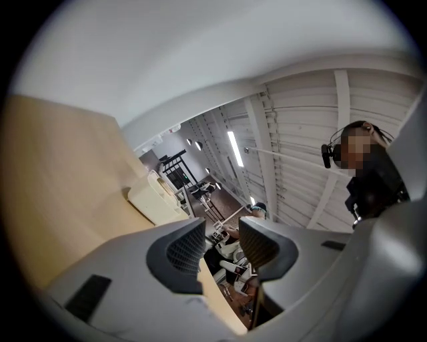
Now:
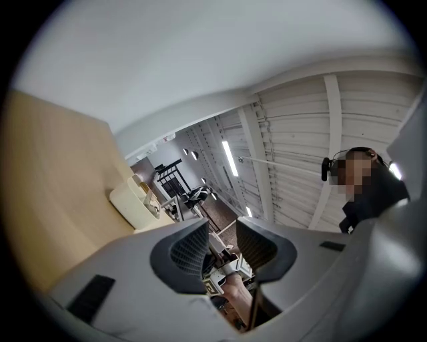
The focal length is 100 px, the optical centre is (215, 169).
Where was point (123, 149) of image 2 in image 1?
[130, 142]
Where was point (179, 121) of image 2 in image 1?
[185, 112]
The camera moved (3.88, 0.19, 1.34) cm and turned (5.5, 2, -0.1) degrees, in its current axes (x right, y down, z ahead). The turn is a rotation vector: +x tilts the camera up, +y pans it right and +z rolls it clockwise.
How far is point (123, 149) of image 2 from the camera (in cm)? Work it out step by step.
Match in image 1: (130, 142)
Lens distortion: too large to triangulate
Depth by eye: about 89.6 cm
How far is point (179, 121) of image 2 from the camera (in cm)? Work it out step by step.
Match in image 1: (185, 112)
Lens distortion: too large to triangulate
Depth by eye: about 110.4 cm
